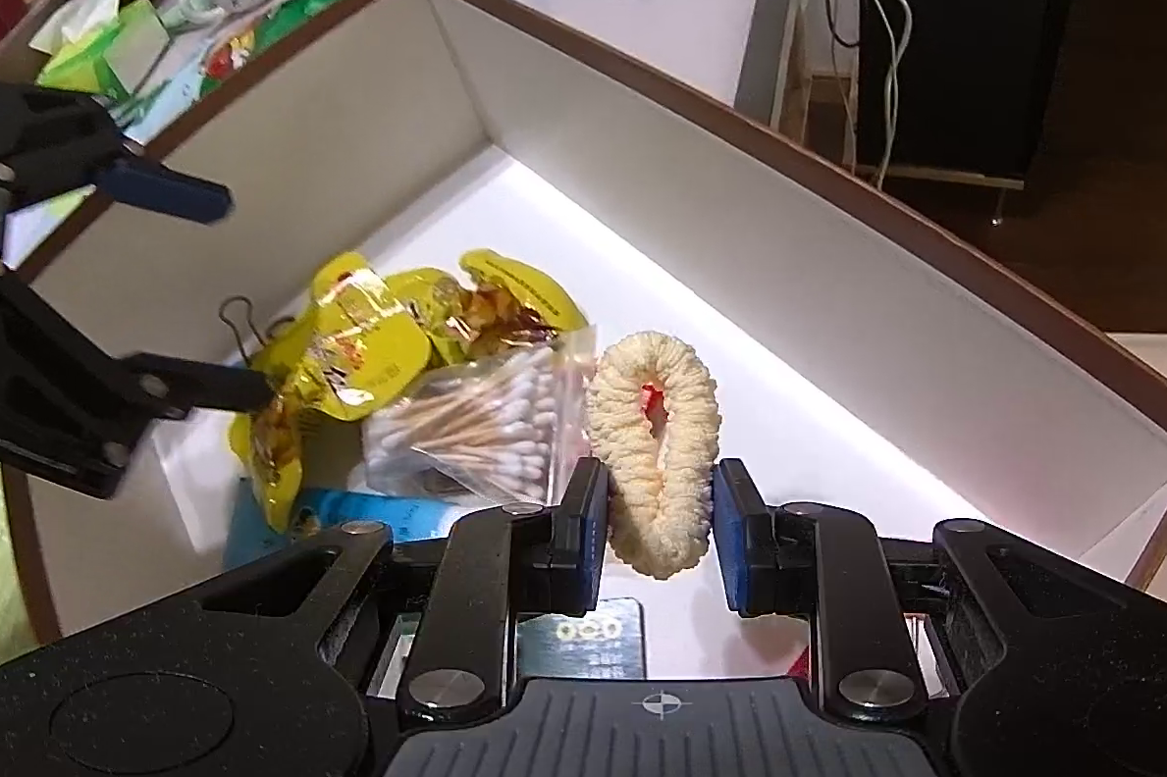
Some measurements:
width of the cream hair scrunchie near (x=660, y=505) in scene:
2.3 centimeters
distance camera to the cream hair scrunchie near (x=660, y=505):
13.7 centimeters
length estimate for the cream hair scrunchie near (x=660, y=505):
5.1 centimeters
